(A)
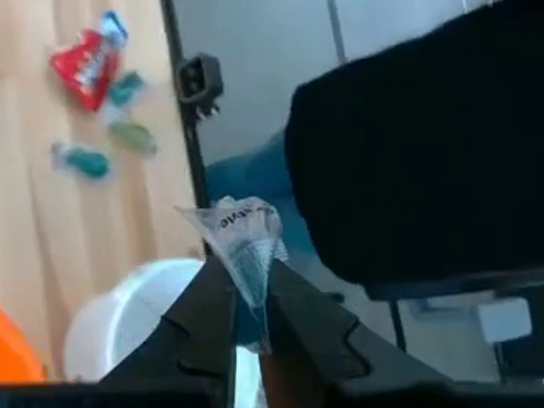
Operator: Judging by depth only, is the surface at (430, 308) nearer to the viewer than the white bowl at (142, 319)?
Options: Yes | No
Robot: No
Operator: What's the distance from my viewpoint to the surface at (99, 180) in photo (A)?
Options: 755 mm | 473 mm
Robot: 473 mm
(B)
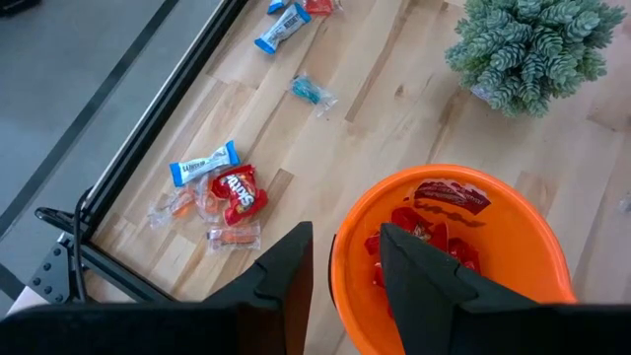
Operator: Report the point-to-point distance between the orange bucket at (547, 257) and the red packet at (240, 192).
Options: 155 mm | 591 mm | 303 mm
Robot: 303 mm
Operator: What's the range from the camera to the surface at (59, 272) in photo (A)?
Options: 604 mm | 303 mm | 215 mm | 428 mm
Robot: 428 mm
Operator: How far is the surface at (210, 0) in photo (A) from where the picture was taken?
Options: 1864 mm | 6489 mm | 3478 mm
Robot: 1864 mm
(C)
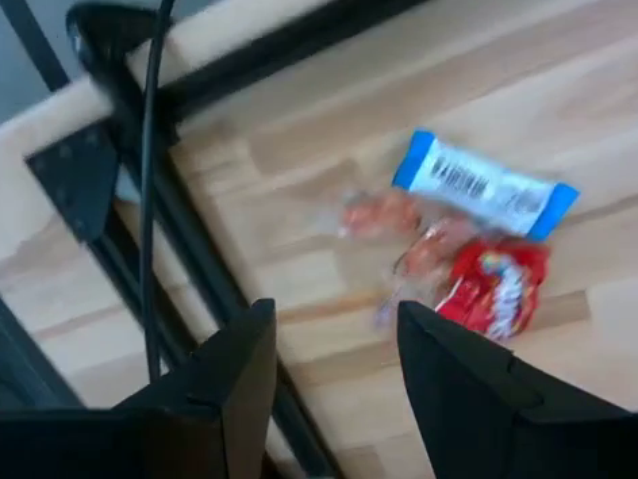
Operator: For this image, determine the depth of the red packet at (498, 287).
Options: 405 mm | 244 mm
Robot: 244 mm
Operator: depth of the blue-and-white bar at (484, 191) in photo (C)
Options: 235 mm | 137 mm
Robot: 235 mm
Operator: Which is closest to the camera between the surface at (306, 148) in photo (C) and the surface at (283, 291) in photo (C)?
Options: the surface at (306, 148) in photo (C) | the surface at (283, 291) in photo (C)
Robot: the surface at (306, 148) in photo (C)
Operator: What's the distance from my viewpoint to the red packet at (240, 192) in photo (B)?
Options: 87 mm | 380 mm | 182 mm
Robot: 380 mm
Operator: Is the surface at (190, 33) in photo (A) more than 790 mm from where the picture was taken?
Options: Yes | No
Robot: Yes
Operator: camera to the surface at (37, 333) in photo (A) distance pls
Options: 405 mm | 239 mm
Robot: 405 mm
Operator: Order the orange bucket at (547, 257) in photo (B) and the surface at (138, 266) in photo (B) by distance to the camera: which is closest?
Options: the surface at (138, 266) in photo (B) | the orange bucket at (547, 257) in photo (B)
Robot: the orange bucket at (547, 257) in photo (B)
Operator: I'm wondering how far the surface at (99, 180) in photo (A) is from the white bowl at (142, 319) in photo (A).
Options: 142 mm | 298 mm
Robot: 142 mm
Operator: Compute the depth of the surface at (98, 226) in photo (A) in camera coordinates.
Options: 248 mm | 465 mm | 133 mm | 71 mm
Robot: 465 mm
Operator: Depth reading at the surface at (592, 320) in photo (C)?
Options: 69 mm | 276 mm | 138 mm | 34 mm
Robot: 276 mm
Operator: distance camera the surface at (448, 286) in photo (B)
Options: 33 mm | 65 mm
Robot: 65 mm
